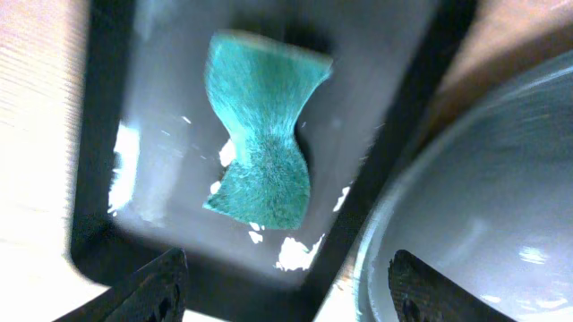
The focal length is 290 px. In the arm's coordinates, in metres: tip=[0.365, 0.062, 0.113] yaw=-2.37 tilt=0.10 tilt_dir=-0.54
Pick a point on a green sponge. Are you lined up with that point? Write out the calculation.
Green sponge: at (264, 143)
Where the gripper would land: (291, 160)
Offset right in the picture ≈ -0.016 m
Offset up in the picture ≈ 0.010 m
Picture right, in the arm's axes = (cos(yaw), sin(yaw)) = (cos(-2.37), sin(-2.37)) = (-0.717, -0.697)
Picture up, in the arm's axes = (-sin(yaw), cos(yaw)) = (0.697, -0.717)
Move = offset right × picture right + offset up × picture up = -0.016 × (-0.717, -0.697) + 0.010 × (0.697, -0.717) = (0.018, 0.004) m
Target = tip + move = (0.365, 0.062) + (0.018, 0.004) = (0.383, 0.066) m
Distance to move = √(0.018² + 0.004²) = 0.018 m
Lined up (within 0.02 m)? 0.018 < 0.02, so yes
